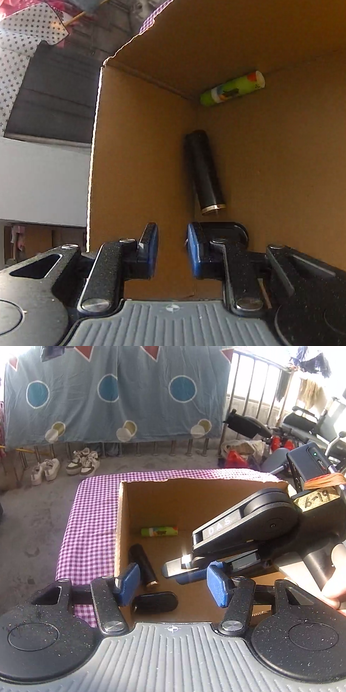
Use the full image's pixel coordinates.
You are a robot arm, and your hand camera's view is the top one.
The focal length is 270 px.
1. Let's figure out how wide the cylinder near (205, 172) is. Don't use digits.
twenty-two millimetres
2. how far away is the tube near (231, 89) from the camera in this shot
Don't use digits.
two hundred fifteen millimetres
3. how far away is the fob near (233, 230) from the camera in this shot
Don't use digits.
one hundred ninety-six millimetres
